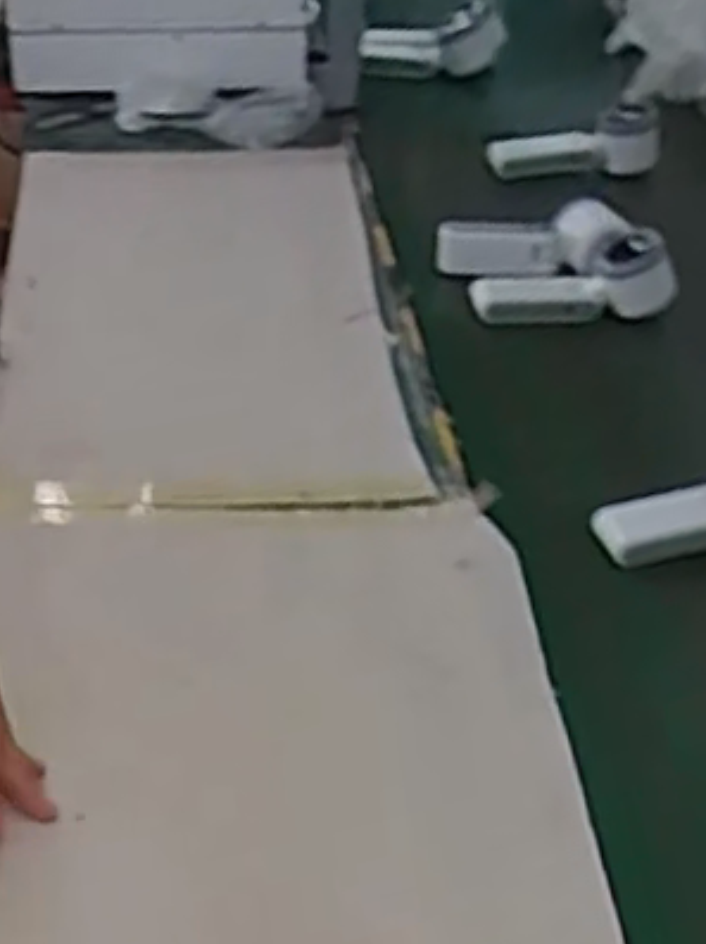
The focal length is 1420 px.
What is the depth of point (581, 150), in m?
1.409
